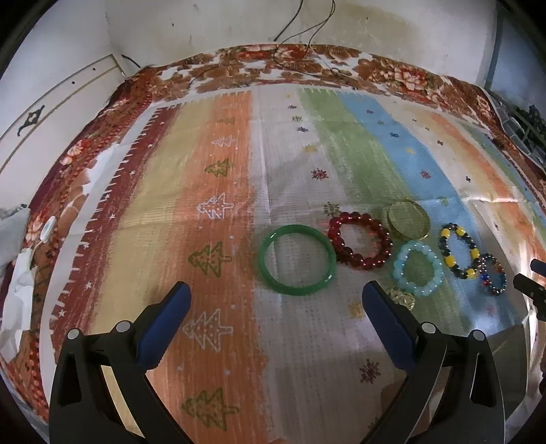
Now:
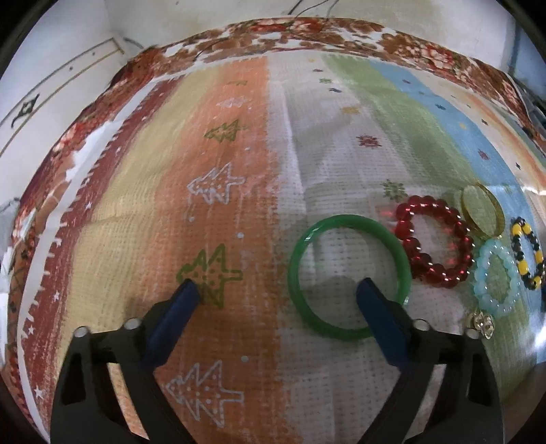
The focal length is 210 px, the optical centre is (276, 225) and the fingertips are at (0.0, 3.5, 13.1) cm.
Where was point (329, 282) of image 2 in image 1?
[283, 262]
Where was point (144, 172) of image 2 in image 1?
[161, 195]
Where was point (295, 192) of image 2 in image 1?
[264, 212]
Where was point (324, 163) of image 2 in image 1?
[284, 193]
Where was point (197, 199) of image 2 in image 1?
[204, 216]
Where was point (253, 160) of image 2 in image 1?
[239, 191]
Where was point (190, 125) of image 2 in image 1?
[192, 160]
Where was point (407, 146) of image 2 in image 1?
[350, 175]
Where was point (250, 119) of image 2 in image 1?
[237, 158]
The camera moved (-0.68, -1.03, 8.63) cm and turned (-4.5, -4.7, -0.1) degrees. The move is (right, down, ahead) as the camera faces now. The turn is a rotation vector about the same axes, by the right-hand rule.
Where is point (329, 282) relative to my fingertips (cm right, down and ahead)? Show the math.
Same point in image 1: (283, 262)
Lens distortion: small
With the camera's turn undone = (283, 262) rotated by (4.5, 4.7, 0.1) degrees = (300, 245)
Shift in y = 245 − 282 = -37 px
Pixels from centre = 245 − 225 = 20 px
Depth = (focal length × move down − pixels from centre × move ahead) / shift = (210 × (-1.03) − 20 × 8.63) / (-37) = (-216.3 − 172.6) / (-37) = -388.9 / (-37) = 10.5 cm
Right of the camera ≈ 2.8 cm
Down from the camera ≈ 3.0 cm
Offset = (right, down, depth) − fingertips = (2.8, 3.0, 10.5) − (0.0, 3.5, 13.1) = (2.8, -0.5, -2.6) cm
Would closing now pinch that exact spot? maybe
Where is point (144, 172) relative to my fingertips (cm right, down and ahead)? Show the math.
Same point in image 1: (161, 195)
Lens distortion: too large to triangulate
Depth by eye ≈ 17.0 cm
Right of the camera ≈ -12.9 cm
Down from the camera ≈ -5.1 cm
Offset = (right, down, depth) − fingertips = (-12.9, -5.1, 17.0) − (0.0, 3.5, 13.1) = (-12.9, -8.6, 3.9) cm
Would closing now pinch that exact spot? no
